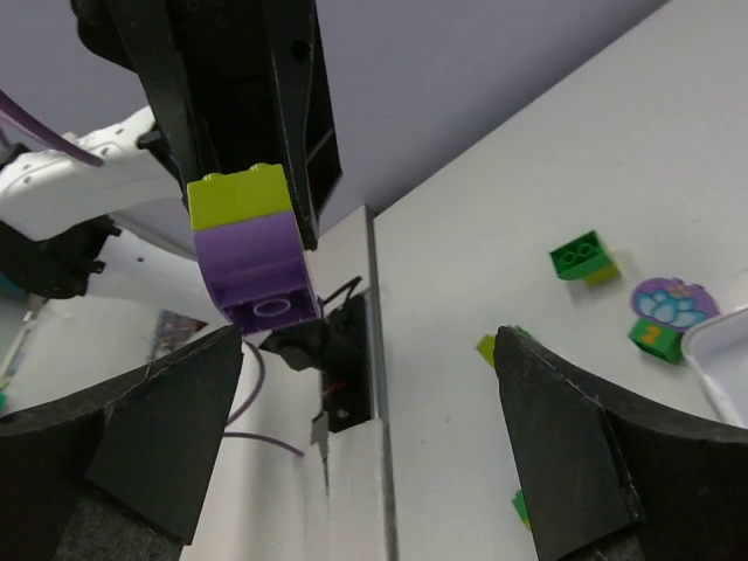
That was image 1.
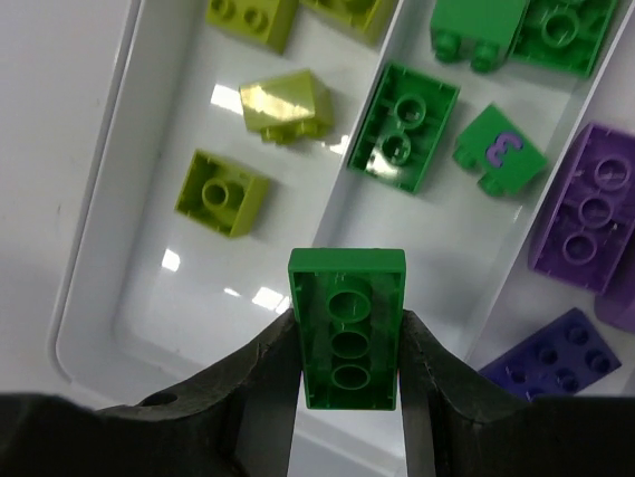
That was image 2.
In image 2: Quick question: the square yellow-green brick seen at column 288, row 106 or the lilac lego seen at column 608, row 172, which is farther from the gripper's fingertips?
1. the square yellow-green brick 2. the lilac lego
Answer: 2. the lilac lego
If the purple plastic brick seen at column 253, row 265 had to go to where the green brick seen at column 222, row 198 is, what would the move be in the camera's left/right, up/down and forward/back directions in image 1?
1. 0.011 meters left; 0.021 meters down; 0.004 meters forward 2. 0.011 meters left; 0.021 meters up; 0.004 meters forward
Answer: 2. 0.011 meters left; 0.021 meters up; 0.004 meters forward
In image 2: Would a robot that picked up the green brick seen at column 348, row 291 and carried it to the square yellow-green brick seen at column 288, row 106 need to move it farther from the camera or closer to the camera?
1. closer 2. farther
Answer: 2. farther
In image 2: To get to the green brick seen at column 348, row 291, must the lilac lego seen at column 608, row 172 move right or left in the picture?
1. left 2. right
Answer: 1. left
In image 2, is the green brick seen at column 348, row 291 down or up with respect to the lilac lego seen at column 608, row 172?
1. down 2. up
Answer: 1. down
